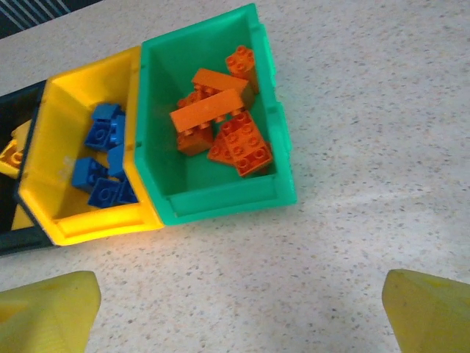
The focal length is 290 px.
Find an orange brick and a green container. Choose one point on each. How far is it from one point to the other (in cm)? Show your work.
Orange brick: pixel (209, 82), depth ≈ 30.0 cm
Green container: pixel (201, 190), depth ≈ 24.2 cm
Difference across the image ≈ 11.1 cm
Depth difference = 30.0 - 24.2 = 5.8 cm
Straight-line distance = sqrt(difference across the image^2 + depth difference^2) = sqrt(11.1^2 + 5.8^2) = 12.5 cm
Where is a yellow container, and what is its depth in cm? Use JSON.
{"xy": [70, 222], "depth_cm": 27.1}
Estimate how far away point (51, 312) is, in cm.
7.1
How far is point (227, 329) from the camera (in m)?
0.24
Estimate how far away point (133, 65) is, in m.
0.28
